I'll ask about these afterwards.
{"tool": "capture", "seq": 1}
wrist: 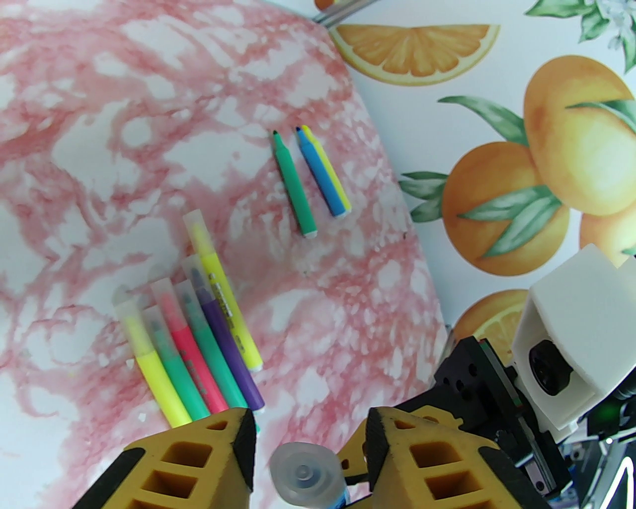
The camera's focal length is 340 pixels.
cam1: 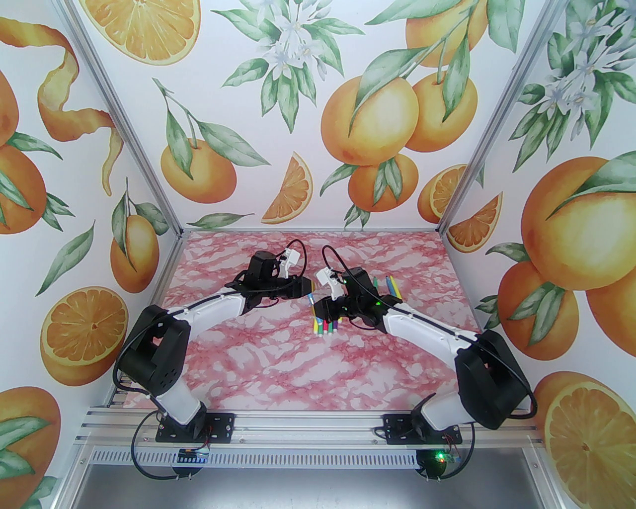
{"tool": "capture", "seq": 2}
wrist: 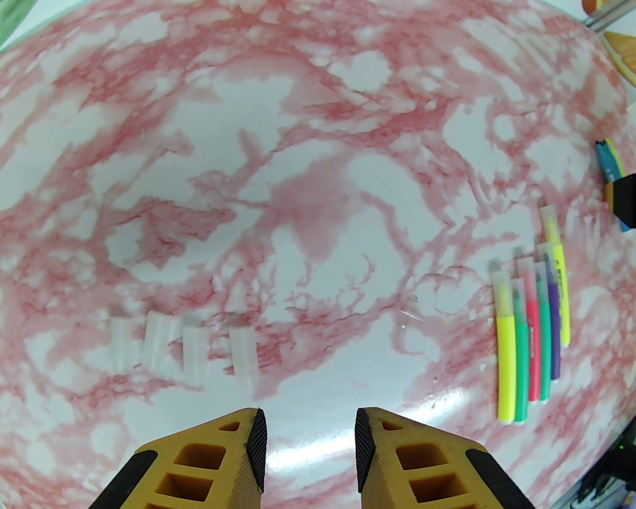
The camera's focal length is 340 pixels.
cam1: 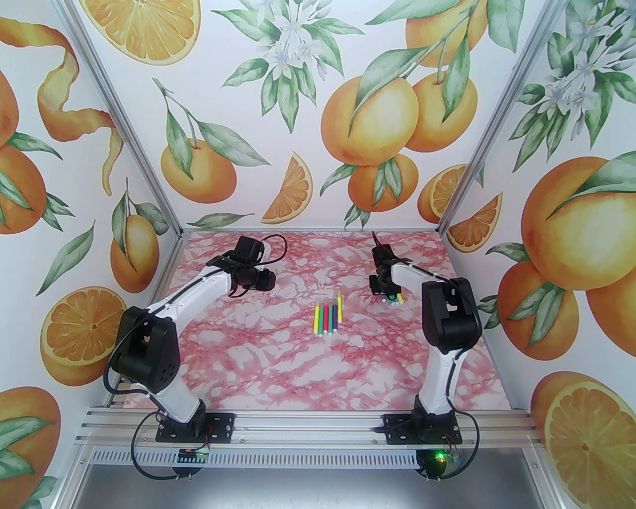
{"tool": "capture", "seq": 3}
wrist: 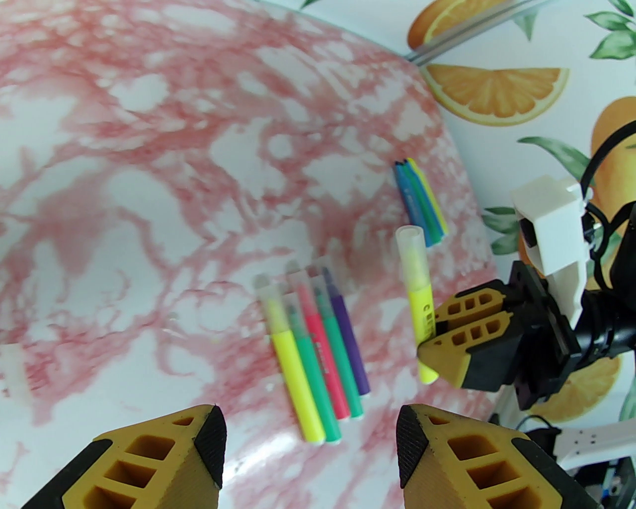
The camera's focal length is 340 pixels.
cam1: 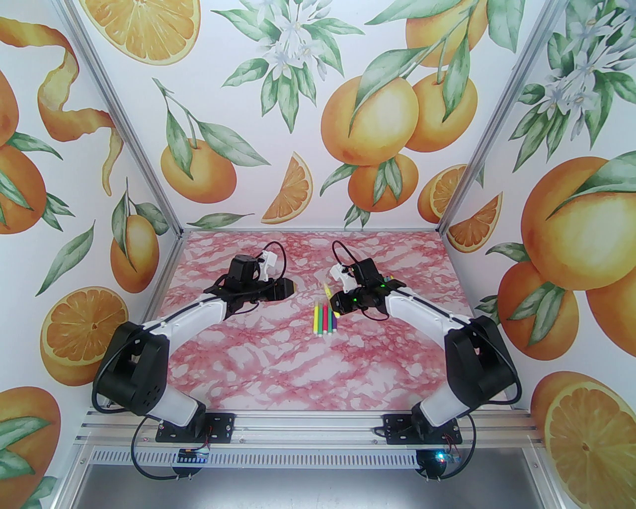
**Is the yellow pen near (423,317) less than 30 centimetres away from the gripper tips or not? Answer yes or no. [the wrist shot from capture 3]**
Yes.

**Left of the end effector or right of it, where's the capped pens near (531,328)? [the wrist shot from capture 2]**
Right.

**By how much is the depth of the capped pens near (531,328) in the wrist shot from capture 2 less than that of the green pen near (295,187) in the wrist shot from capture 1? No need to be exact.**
12 centimetres.

